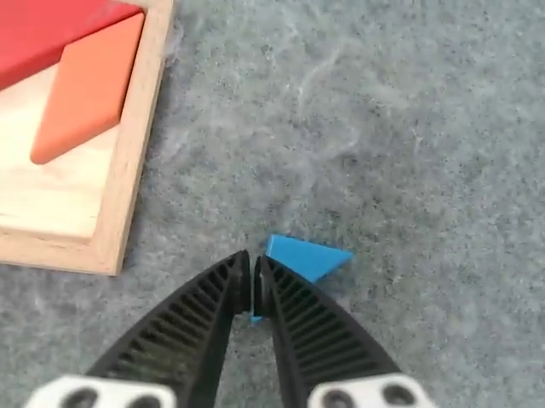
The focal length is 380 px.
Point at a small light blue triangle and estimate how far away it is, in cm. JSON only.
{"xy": [311, 255], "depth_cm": 15.1}
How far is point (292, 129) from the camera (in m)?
0.175
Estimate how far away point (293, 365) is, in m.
0.084
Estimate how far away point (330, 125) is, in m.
0.180
